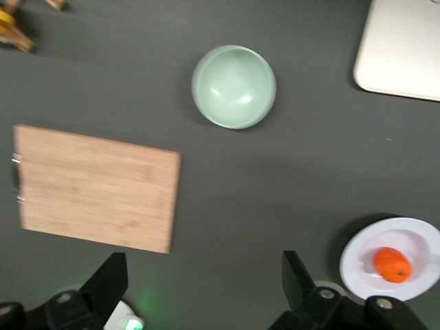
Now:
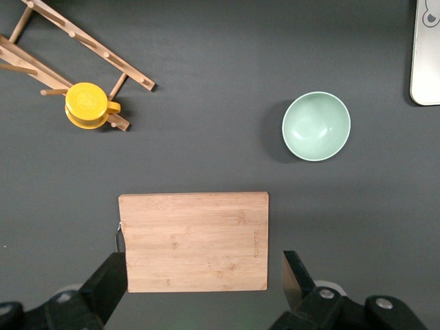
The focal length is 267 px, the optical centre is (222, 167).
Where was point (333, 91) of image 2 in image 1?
[264, 52]
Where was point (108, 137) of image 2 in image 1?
[7, 56]
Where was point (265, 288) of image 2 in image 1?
[164, 251]
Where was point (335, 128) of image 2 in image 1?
[257, 94]
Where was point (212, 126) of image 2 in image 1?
[127, 68]
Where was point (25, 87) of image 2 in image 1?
out of view
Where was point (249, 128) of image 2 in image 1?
[167, 78]
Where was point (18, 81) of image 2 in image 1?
out of view
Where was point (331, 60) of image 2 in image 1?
[270, 14]
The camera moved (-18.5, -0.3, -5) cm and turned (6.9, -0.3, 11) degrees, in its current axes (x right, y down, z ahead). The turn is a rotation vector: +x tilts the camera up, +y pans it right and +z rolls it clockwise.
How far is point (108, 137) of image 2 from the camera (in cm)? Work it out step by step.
Same point in image 1: (7, 56)
Lens distortion: small
With the camera's turn undone = (7, 56) rotated by (-6.9, 0.3, -11) degrees = (3, 133)
Parallax in x = 3 − 108 = -105 px
Pixels from centre = 3 − 222 = -219 px
Depth = (focal length × move right − pixels from centre × move ahead) ÷ parallax = (267 × (-18.5) − (-219) × (-5)) ÷ (-105) = (-4939.5 − 1095) ÷ (-105) = -6034.5 ÷ (-105) = 57.5 cm
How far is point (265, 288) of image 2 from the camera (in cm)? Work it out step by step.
Same point in image 1: (164, 251)
Lens distortion: small
With the camera's turn undone = (164, 251) rotated by (-6.9, 0.3, -11) degrees = (184, 298)
Parallax in x = 184 − 265 = -81 px
Pixels from centre = 184 − 222 = -38 px
Depth = (focal length × move right − pixels from centre × move ahead) ÷ parallax = (267 × (-18.5) − (-38) × (-5)) ÷ (-81) = (-4939.5 − 190) ÷ (-81) = -5129.5 ÷ (-81) = 63.3 cm
